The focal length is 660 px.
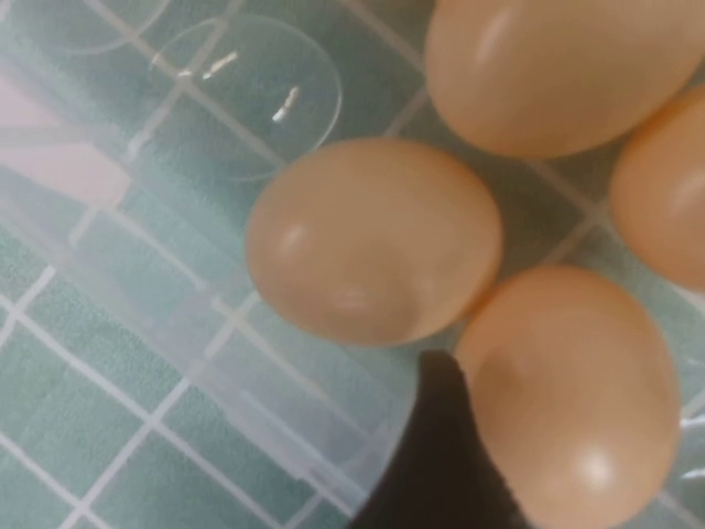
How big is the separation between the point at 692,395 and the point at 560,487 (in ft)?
0.18

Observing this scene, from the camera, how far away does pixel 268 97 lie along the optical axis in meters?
0.16

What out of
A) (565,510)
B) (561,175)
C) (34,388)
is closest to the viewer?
(565,510)

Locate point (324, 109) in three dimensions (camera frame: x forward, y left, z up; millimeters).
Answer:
(156, 4, 38)

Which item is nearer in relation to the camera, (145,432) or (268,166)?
(268,166)

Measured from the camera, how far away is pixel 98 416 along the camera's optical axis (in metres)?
0.19

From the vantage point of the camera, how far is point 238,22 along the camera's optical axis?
156mm

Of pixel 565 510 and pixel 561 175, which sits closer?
pixel 565 510

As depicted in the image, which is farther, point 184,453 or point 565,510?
point 184,453

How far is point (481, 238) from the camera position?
0.402 feet

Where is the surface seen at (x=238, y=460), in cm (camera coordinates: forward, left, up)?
(18.3, 2.9, -5.2)

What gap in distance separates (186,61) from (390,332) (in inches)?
3.35

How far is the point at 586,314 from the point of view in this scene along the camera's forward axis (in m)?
0.12

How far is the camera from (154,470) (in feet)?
0.62

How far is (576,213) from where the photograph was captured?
0.495ft

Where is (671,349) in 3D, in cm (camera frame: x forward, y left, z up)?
(15.3, -7.5, -1.8)

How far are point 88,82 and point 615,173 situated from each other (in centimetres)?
12.4

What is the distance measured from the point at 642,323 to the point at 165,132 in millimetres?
116

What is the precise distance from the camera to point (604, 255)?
15.2 centimetres

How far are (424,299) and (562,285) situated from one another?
26mm

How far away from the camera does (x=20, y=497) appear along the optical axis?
0.20m

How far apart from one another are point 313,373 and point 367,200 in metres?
0.07

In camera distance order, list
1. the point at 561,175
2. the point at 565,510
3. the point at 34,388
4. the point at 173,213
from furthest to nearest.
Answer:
the point at 34,388
the point at 173,213
the point at 561,175
the point at 565,510
